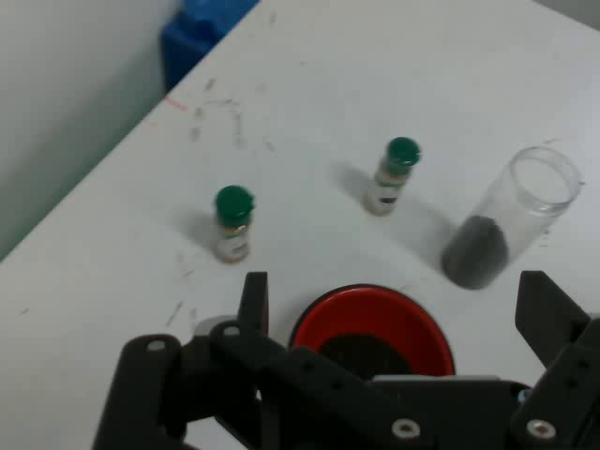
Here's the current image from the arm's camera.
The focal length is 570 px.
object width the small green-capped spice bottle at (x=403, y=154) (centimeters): 3.3
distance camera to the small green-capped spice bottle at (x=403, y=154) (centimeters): 58.0
